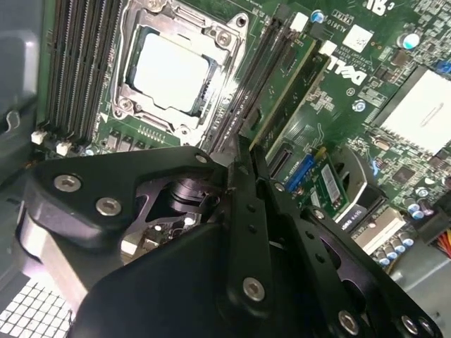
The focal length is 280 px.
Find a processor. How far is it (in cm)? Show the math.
Location: (173, 74)
Endpoints: (137, 61), (200, 89)
Size in the image = sqrt((200 - 137)^2 + (89 - 61)^2) = 69 px
Actual size ≈ 4.4 cm
Depth = focal length * actual size / size in the image = 280 * 4.4 / 69 = 17.9 cm
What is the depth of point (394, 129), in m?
0.179
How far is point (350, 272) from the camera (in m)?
0.103
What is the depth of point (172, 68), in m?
0.180
